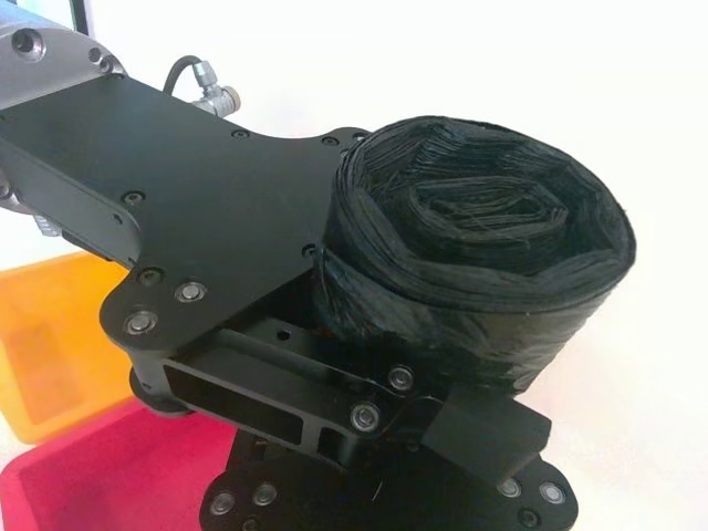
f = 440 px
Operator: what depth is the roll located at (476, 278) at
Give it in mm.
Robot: 80 mm
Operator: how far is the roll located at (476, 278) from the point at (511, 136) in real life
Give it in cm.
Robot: 4.2 cm
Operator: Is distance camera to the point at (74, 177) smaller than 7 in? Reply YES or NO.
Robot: YES
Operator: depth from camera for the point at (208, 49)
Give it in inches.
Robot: 16.7 in
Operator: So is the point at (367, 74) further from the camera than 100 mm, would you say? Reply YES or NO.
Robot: YES
